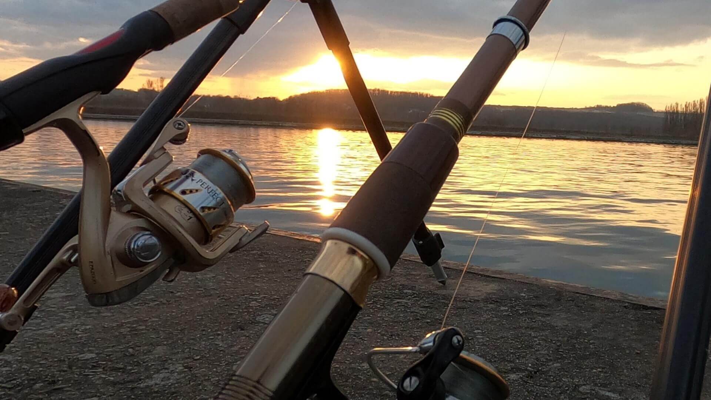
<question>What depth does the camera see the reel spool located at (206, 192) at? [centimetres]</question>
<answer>45.6</answer>
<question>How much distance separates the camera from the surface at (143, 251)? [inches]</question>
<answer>16.3</answer>
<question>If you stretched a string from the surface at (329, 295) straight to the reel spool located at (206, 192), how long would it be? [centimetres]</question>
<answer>17.7</answer>
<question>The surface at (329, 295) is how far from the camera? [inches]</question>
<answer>11.7</answer>
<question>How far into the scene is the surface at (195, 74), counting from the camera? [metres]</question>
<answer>0.570</answer>
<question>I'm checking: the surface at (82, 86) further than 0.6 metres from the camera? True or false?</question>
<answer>False</answer>
